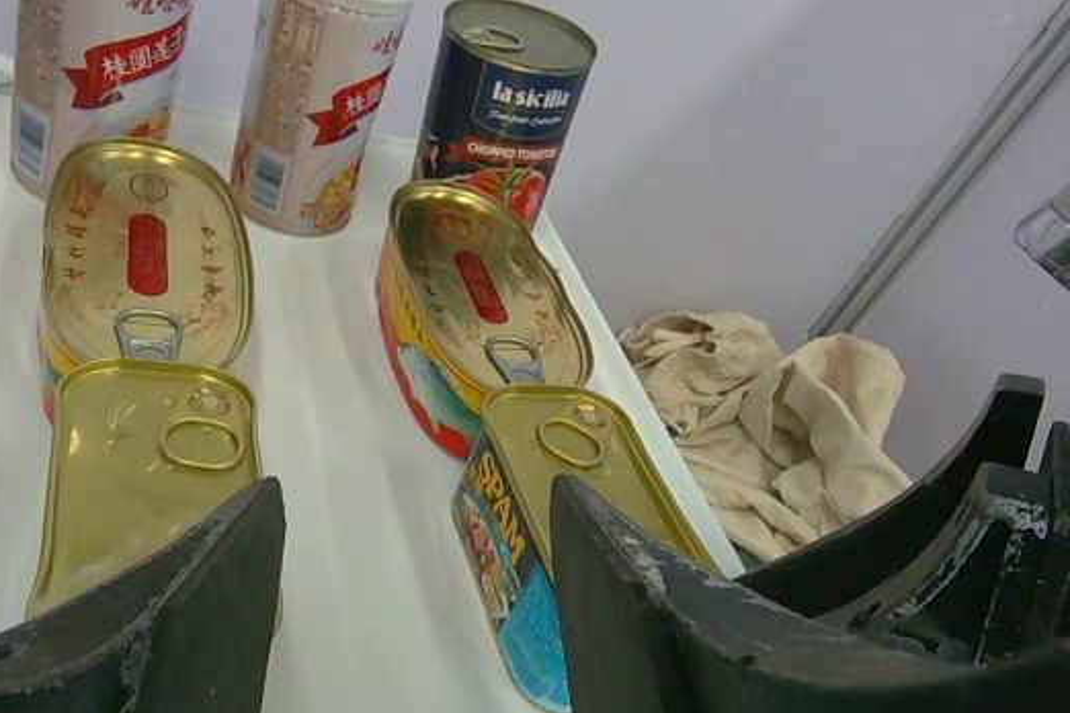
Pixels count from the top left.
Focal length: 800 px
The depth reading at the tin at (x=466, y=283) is 13.3 in.
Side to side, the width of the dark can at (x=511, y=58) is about 2.7 in.
